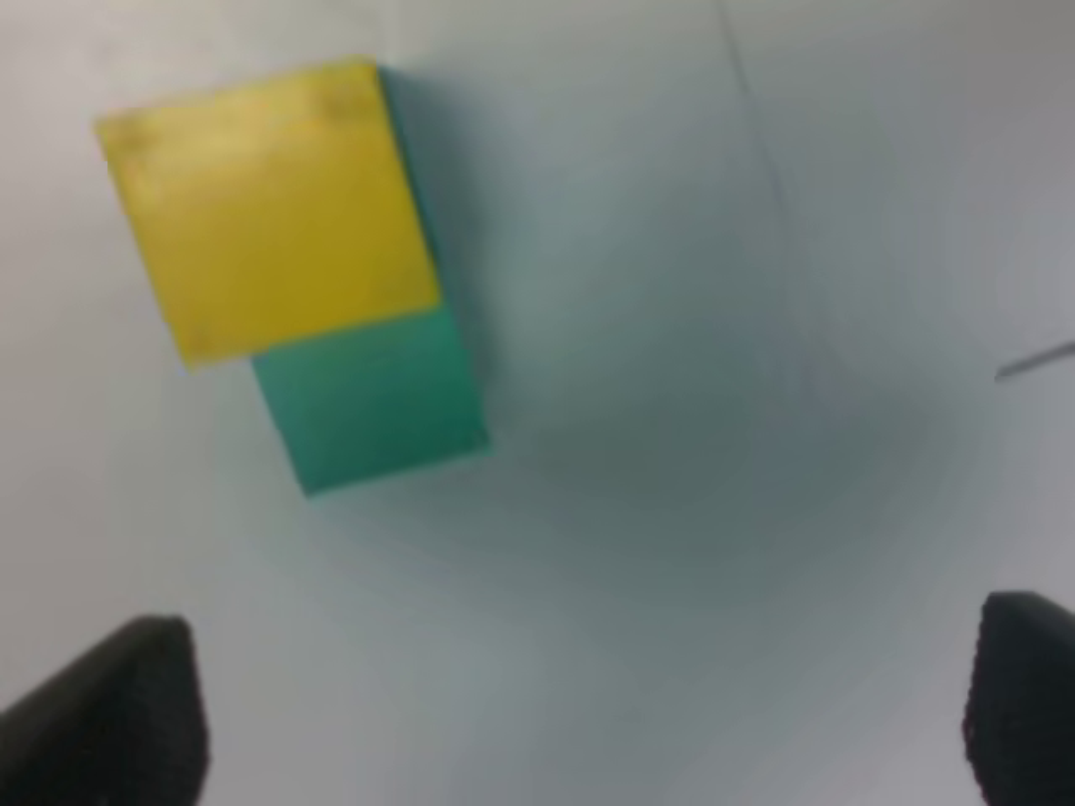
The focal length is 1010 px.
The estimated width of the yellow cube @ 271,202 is 5 cm.
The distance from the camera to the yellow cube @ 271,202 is 17 cm.
